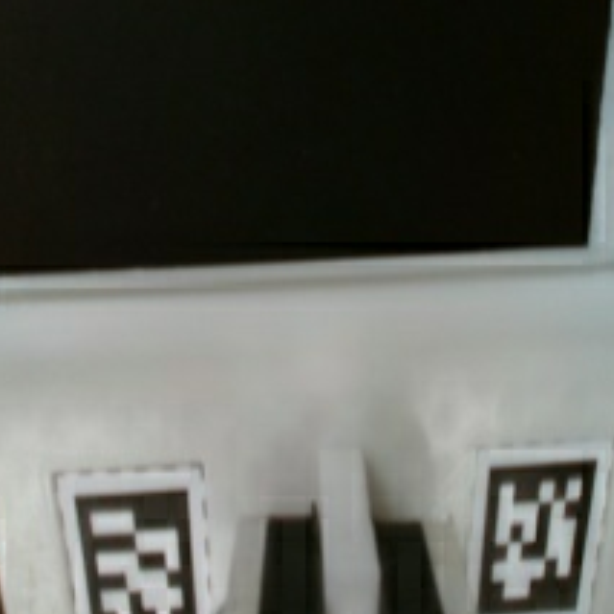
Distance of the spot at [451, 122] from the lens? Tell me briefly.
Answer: It's about 3.9 in away.
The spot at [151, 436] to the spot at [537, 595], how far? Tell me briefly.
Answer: Estimated: 4.0 in.
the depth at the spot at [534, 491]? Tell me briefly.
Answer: Looks like 4.5 in.
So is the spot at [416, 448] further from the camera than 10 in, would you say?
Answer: nope
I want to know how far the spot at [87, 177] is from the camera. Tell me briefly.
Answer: The depth is 3.7 in.
